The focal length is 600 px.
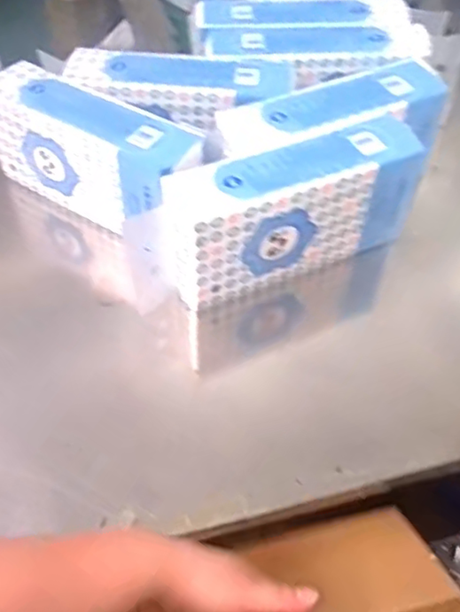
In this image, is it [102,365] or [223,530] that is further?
[102,365]

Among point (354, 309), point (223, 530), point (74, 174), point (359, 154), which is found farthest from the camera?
point (354, 309)

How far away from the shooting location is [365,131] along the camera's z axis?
75.6 centimetres

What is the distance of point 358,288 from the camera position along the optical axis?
0.90m

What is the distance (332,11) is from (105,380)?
66.8 cm

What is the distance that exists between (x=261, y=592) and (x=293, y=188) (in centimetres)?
43.0

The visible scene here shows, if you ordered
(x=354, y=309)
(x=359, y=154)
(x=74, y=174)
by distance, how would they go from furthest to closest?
(x=354, y=309) → (x=74, y=174) → (x=359, y=154)

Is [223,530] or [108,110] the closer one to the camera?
[223,530]

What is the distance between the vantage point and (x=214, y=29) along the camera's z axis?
903 millimetres

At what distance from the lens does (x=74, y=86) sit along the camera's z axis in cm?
81.2

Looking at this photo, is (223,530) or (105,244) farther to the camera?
(105,244)

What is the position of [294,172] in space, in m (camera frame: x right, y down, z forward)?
(0.076, -0.158, 0.710)

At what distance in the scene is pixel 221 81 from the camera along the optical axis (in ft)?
2.70

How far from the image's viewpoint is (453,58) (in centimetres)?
91.5

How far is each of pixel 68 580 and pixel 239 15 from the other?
0.84 meters

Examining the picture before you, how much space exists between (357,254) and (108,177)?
0.35 meters

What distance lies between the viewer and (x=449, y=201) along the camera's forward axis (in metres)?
1.00

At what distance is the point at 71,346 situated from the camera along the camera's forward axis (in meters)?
0.76

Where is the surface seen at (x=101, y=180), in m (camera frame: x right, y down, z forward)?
(-0.170, -0.167, 0.780)

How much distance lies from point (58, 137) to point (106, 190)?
9.1cm

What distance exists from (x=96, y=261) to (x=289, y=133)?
353 mm

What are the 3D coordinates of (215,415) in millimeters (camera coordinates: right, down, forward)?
(-21, 159, 866)

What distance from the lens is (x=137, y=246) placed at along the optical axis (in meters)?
0.69
